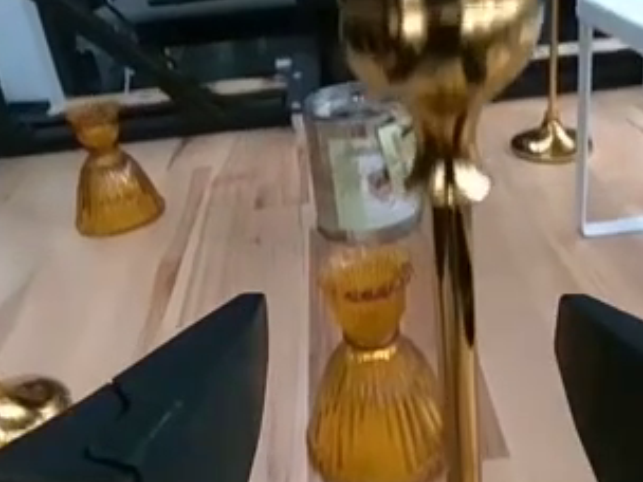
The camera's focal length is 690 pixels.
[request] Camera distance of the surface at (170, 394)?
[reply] About 0.072 m
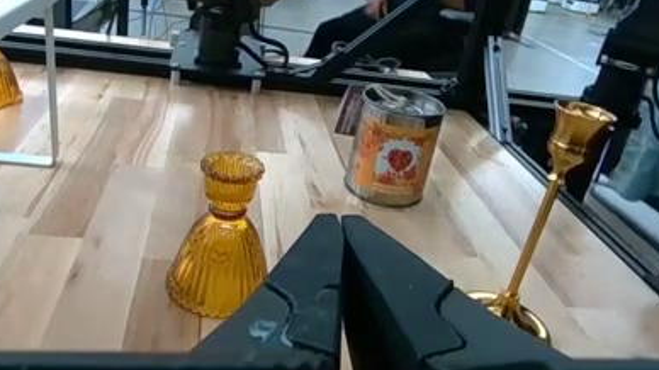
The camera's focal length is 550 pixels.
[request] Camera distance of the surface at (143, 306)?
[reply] About 0.344 m
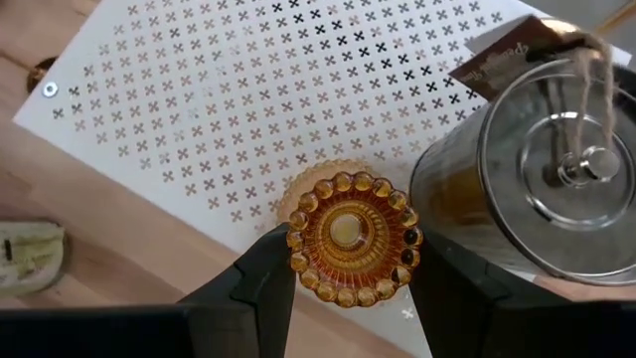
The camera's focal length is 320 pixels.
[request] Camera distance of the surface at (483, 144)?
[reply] About 0.106 m
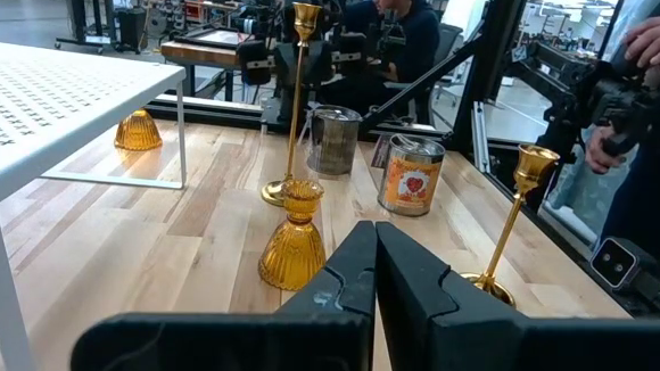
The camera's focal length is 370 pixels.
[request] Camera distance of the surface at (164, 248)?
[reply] About 0.380 m
